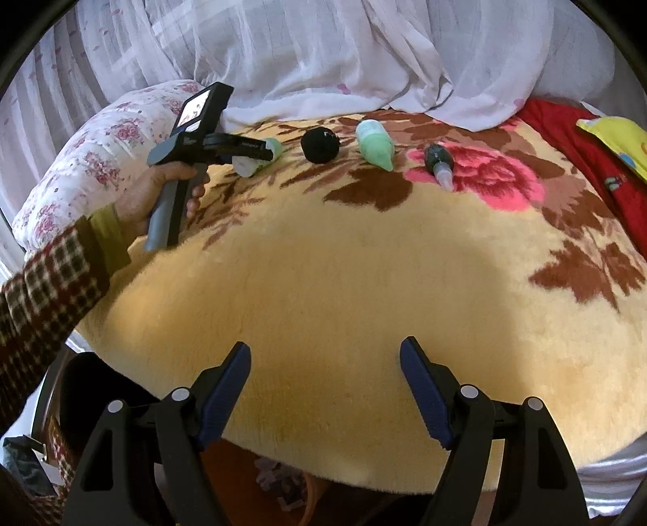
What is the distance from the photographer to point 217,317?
160 mm

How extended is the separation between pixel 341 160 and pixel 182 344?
1.003ft

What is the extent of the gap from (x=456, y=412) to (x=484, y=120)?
19.77 inches

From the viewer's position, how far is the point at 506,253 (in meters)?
0.161

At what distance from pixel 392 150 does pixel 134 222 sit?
326 mm

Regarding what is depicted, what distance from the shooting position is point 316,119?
0.484m

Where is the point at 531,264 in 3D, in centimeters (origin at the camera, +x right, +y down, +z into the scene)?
(15.9, -1.3, 14.4)

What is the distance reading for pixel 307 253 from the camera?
20.4cm

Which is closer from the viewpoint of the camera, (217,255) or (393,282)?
(393,282)

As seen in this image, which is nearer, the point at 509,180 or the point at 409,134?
the point at 509,180

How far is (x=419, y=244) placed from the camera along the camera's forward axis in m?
0.196

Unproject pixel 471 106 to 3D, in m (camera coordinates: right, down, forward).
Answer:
(0.278, -0.332, 0.325)

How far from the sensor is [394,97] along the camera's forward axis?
1.409 ft

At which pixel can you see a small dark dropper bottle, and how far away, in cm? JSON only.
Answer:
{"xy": [439, 162], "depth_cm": 25.2}

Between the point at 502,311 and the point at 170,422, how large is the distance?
0.167m

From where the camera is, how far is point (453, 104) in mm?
364

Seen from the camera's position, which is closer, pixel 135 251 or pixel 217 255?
pixel 217 255

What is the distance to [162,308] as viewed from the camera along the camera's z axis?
17.8 centimetres
